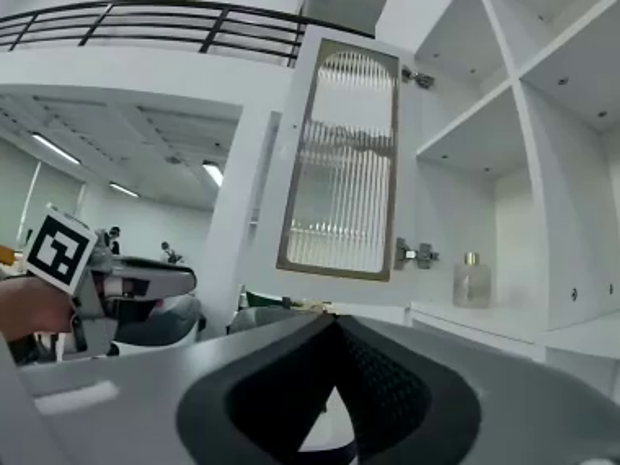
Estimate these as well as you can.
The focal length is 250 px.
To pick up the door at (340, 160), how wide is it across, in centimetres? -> 29.5 centimetres
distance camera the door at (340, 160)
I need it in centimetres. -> 48.6 centimetres
